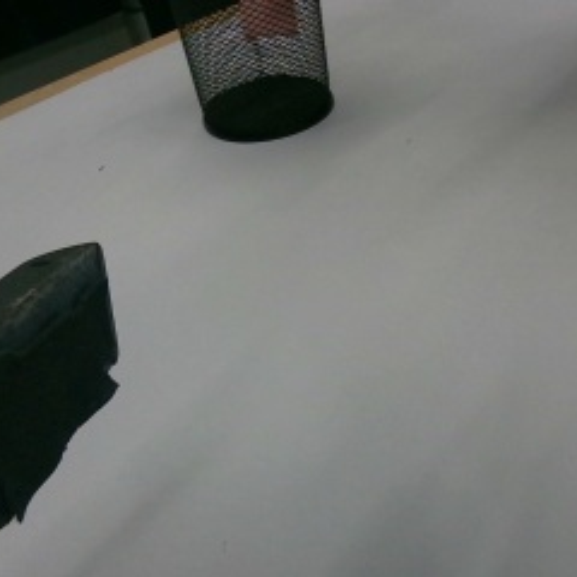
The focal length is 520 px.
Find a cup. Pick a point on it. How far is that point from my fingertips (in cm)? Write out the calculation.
Where the fingertips would meet: pixel (364, 297), depth ≈ 11.2 cm
Cup: pixel (268, 70), depth ≈ 30.0 cm
Ahead = object depth - fingertip depth = 30.0 - 11.2 = 18.8 cm
Right of the fingertips ≈ -3.8 cm
Down from the fingertips ≈ -12.7 cm
Straight-line distance = sqrt(ahead^2 + right^2 + down^2) = sqrt(18.8^2 + (-3.8)^2 + (-12.7)^2) = 23.0 cm
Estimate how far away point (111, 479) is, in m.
0.158
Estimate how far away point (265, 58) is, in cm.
29.3
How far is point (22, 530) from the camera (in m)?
0.149
